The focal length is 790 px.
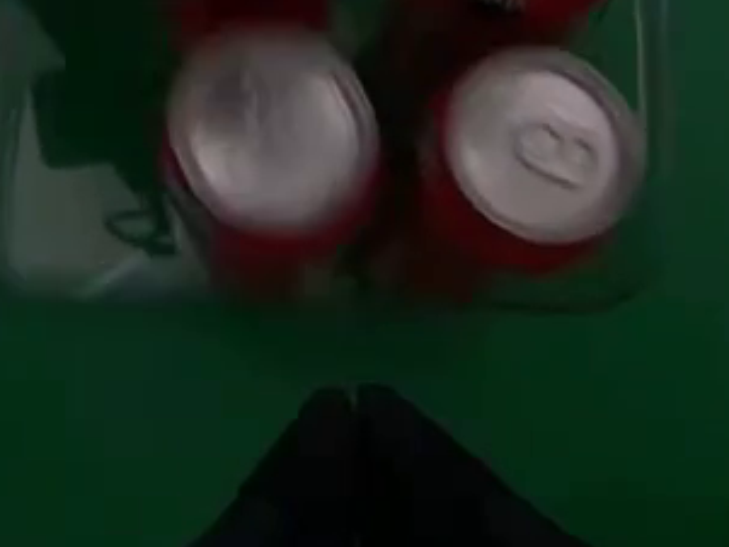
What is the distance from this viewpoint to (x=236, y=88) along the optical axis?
224mm

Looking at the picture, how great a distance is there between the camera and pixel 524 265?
228 millimetres

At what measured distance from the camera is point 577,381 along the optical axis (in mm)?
349

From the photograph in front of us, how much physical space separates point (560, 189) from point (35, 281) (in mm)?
215

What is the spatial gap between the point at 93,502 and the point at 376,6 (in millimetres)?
248

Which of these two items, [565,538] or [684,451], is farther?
[684,451]

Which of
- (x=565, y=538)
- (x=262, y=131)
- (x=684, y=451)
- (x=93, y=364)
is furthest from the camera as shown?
(x=684, y=451)

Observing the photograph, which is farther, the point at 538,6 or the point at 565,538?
the point at 538,6

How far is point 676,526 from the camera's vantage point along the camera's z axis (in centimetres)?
34.6

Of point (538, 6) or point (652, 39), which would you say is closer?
point (538, 6)

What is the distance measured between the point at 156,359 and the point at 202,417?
3.1 cm

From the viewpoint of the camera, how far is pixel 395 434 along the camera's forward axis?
3.41 inches

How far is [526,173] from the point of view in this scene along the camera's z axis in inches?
8.81

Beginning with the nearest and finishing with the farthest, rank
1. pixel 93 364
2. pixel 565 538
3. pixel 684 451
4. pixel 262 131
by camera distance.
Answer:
1. pixel 565 538
2. pixel 262 131
3. pixel 93 364
4. pixel 684 451

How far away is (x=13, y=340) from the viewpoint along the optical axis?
31.2 cm

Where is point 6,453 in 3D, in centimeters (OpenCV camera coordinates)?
(-14.6, 7.4, 30.5)

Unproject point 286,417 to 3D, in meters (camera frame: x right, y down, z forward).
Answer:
(-0.033, 0.060, 0.326)

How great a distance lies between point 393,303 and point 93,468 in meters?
0.143

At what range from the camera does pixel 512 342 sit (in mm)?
347

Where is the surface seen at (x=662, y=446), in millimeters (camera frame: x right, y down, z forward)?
(124, 73, 350)

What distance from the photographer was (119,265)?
32.4 cm

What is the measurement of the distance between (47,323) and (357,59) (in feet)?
0.581

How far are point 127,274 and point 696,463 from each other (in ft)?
0.832
